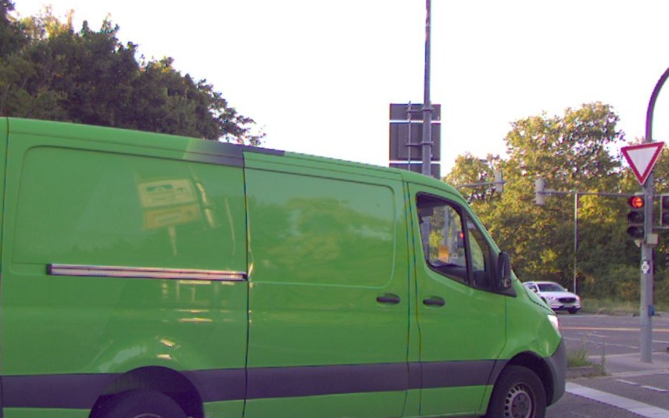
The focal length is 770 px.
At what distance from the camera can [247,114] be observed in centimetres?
6745

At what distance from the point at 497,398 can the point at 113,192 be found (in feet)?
12.5

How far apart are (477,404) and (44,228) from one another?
402cm

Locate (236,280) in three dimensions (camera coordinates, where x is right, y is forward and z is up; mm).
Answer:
(-681, 5238, -476)

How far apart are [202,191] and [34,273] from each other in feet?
4.22

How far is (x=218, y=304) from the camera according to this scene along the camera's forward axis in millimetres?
5134

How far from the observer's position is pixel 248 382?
204 inches

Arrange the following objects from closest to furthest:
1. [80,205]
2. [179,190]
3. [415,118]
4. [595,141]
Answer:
[80,205] < [179,190] < [415,118] < [595,141]

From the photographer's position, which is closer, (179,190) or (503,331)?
(179,190)

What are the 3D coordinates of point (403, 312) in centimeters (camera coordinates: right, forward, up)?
(53, 619, -79)

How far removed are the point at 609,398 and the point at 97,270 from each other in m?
7.06

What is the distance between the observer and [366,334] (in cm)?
594

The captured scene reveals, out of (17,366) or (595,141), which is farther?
(595,141)

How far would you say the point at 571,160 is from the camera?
84.4 m

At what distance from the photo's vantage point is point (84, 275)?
4536mm

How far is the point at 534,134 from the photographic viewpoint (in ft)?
261

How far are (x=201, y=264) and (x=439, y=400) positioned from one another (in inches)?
98.1

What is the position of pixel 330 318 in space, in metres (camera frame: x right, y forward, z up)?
(-0.04, 5.72, -0.78)

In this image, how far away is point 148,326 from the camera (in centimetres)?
477

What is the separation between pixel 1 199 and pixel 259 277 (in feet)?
6.08

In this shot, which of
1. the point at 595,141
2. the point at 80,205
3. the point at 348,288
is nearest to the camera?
the point at 80,205

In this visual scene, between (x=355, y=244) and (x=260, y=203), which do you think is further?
(x=355, y=244)

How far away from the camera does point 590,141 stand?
274 ft
